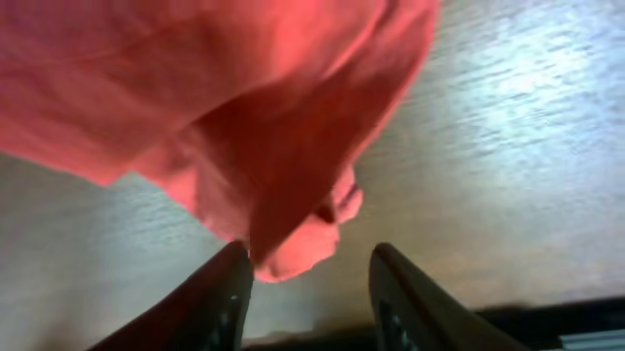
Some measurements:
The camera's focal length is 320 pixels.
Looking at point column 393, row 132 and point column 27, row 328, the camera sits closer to point column 393, row 132.
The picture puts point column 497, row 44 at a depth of 11.7 centimetres.
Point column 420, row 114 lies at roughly 13.6 centimetres from the camera.
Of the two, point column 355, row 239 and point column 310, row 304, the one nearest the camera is point column 355, row 239.
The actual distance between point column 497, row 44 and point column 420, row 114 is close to 3.7 centimetres.
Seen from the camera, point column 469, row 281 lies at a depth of 21.6 centimetres.
